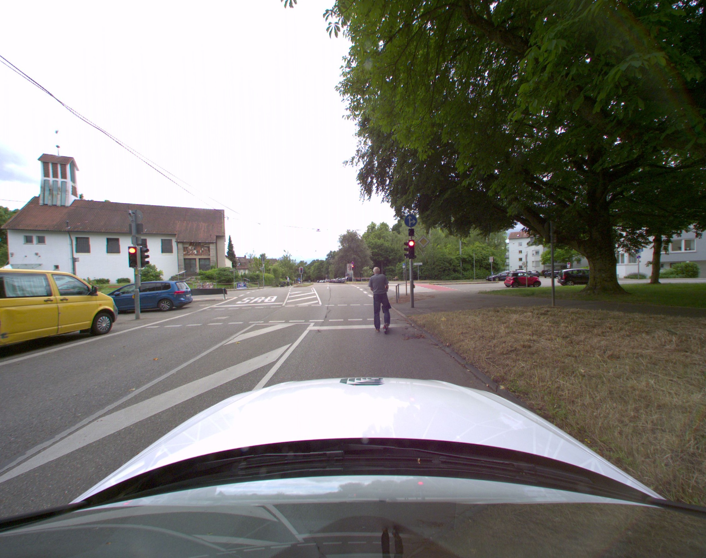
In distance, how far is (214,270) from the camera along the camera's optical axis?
39.1 metres

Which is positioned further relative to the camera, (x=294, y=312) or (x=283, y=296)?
(x=283, y=296)

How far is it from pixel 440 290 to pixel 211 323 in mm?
18812

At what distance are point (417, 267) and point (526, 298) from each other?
3123 cm

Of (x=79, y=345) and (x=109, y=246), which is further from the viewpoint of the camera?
(x=109, y=246)

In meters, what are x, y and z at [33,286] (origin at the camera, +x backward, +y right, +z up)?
(-6.31, -7.75, -0.21)

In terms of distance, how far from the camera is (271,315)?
10845 millimetres

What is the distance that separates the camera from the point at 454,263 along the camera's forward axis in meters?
42.0

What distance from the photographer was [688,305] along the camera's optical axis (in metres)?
8.06

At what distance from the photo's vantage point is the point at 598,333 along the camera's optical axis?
4756 mm

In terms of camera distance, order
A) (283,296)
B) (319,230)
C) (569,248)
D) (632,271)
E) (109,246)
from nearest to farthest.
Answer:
(569,248) → (283,296) → (319,230) → (632,271) → (109,246)

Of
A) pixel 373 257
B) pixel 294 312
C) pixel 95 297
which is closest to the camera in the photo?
pixel 95 297

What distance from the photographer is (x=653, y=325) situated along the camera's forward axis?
5.04m

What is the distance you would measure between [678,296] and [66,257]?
59.5 m

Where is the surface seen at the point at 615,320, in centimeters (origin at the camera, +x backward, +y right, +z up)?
(-559, 544, -90)

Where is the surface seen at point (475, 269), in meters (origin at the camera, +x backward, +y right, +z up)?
(-42.73, 19.03, 1.35)

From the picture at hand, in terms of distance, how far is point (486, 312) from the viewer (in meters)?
7.85

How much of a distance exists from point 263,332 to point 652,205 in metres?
17.4

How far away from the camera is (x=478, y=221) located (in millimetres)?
15568

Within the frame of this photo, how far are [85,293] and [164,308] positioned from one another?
668cm

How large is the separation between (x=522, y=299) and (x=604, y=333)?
8.44 meters

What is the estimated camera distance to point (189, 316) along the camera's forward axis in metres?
11.5

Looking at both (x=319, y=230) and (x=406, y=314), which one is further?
(x=319, y=230)
